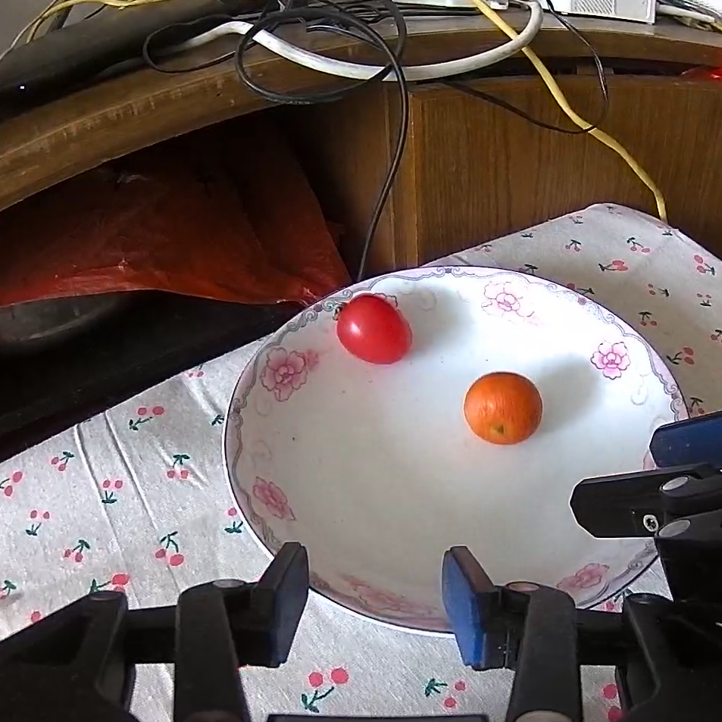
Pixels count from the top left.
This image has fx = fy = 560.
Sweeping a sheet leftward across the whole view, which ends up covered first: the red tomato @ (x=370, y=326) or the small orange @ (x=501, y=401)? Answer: the small orange
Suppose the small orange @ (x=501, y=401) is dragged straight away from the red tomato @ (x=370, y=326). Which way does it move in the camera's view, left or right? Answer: right
